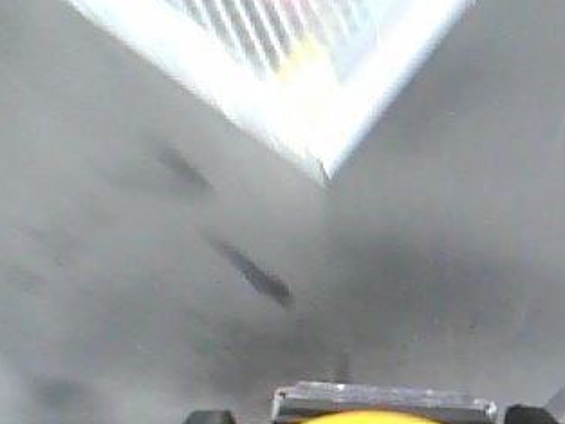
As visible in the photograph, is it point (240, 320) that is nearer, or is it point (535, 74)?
point (240, 320)

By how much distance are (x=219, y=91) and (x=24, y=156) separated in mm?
76

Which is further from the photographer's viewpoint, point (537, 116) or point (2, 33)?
point (2, 33)

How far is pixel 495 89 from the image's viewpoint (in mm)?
321

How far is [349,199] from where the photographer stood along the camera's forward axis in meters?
0.311

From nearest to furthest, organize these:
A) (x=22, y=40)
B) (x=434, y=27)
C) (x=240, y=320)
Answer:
(x=240, y=320) < (x=434, y=27) < (x=22, y=40)

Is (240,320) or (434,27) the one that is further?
(434,27)

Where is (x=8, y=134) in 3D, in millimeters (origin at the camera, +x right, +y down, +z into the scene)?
(-97, -27, 332)

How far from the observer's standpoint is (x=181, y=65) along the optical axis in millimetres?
312

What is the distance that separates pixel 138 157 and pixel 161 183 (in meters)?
0.013

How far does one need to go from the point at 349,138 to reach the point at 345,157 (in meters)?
0.012

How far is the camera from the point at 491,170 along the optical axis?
1.018 feet

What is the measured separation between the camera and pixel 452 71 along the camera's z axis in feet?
1.066

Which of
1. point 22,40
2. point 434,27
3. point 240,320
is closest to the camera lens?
point 240,320

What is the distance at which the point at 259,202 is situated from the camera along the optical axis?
314 mm

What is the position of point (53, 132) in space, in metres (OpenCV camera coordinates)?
(-0.081, -0.028, 0.330)

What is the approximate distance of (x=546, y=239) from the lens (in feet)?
0.983

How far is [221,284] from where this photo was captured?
304 millimetres

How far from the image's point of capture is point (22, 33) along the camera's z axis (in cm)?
34.6

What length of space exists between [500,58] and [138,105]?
133 mm

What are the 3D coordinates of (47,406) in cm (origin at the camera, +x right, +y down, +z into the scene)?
(-7.5, 6.3, 29.5)

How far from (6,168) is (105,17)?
0.064 metres

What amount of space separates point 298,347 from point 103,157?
9.8 centimetres
